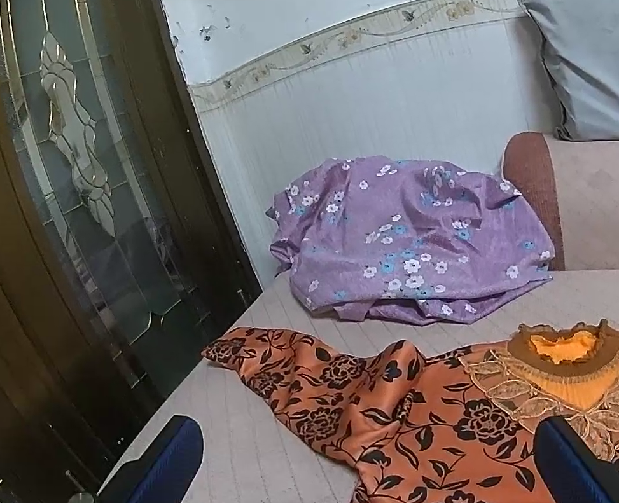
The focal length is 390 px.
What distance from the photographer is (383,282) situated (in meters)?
0.61

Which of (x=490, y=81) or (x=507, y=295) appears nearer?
(x=507, y=295)

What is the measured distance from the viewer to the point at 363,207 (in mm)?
822

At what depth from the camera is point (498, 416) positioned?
36.5cm

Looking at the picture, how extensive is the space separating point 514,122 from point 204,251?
955 millimetres

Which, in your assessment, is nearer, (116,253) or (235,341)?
(235,341)

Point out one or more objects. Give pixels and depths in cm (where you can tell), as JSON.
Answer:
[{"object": "lace yoke", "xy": [571, 389]}, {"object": "wooden door", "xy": [18, 186]}, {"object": "purple flowered garment", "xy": [405, 245], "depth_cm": 66.2}]

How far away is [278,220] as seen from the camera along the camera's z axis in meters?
1.01

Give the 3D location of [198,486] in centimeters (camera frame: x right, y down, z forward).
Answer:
(-15.1, 28.9, 41.7)

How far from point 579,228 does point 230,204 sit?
1.02m

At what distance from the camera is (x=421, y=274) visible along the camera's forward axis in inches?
23.61

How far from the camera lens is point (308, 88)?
42.09 inches

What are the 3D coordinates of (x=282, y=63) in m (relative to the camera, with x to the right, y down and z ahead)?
(-0.094, -0.561, 1.073)

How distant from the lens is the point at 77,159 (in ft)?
2.81

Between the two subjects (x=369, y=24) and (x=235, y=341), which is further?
(x=369, y=24)

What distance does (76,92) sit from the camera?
844 millimetres

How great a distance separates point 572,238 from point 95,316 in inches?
42.34

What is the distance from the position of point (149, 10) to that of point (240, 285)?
99.3 centimetres
